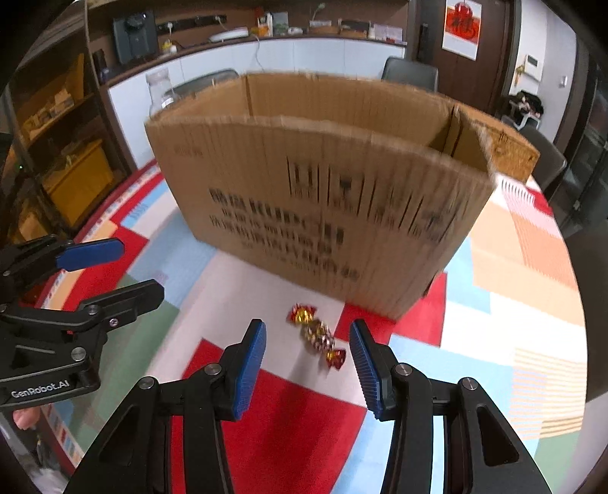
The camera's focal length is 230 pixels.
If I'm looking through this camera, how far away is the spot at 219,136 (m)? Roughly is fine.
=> 0.11 metres
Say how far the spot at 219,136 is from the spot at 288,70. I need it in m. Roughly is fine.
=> 1.98 metres
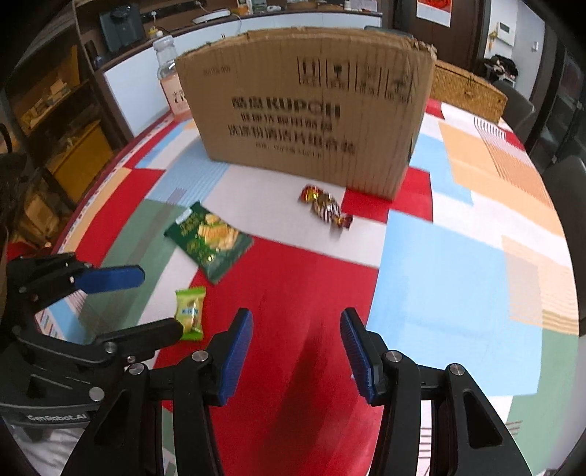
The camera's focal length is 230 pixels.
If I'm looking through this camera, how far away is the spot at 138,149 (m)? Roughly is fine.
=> 0.33 metres
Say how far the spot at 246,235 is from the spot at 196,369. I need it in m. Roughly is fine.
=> 0.14 metres
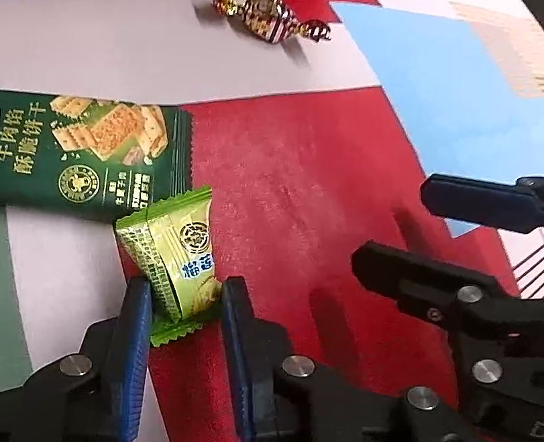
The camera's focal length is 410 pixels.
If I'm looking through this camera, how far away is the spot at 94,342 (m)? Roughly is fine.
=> 0.09 metres
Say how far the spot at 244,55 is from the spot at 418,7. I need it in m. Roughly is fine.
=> 0.18 metres
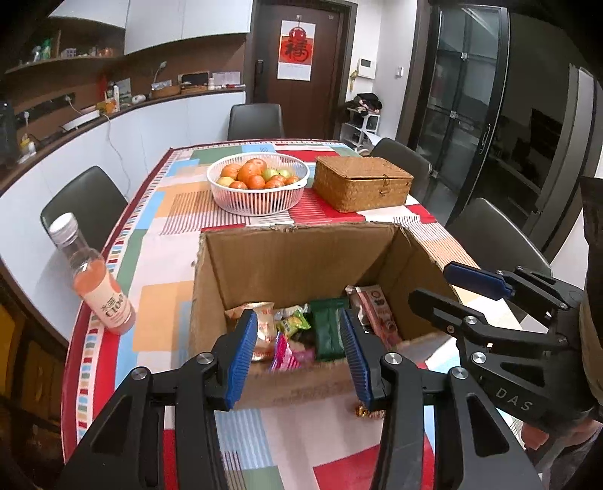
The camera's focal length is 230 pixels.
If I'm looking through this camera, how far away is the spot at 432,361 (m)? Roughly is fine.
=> 0.28 metres
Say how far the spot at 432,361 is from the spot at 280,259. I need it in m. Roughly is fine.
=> 0.27 metres
